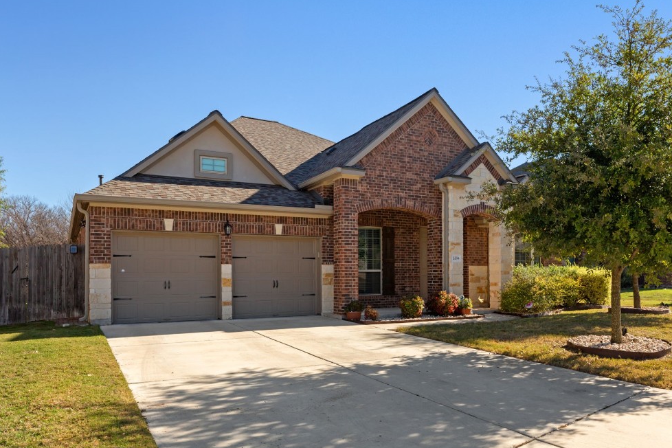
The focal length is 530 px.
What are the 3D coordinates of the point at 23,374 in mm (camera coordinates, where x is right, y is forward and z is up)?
(-4245, 7465, -2036)

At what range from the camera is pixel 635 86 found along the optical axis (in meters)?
8.80

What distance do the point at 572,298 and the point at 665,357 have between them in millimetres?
8639

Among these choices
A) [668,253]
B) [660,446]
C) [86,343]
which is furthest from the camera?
[86,343]

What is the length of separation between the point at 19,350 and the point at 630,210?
1039cm

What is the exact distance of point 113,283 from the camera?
13014 mm

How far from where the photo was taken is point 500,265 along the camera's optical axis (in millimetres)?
17013

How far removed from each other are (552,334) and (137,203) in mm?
9845

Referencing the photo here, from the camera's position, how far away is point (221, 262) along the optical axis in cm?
1399

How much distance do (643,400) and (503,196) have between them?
4.61 meters

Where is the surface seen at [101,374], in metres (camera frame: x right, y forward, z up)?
(-3.17, 7.38, -2.04)

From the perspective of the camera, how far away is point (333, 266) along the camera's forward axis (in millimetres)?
15302

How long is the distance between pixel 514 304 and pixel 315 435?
457 inches

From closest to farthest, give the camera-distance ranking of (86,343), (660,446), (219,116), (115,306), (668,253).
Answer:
(660,446) → (668,253) → (86,343) → (115,306) → (219,116)

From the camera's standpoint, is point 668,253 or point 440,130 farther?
point 440,130

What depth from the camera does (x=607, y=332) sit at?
36.3ft

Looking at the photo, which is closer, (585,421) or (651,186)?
(585,421)

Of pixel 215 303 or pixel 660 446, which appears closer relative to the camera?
pixel 660 446

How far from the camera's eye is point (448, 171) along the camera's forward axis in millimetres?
16067

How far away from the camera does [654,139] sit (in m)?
8.27

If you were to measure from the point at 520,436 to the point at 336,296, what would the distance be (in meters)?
10.4

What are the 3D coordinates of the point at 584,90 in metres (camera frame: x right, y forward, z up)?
(4.37, 9.12, 2.35)

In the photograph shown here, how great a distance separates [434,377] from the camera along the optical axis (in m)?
7.33
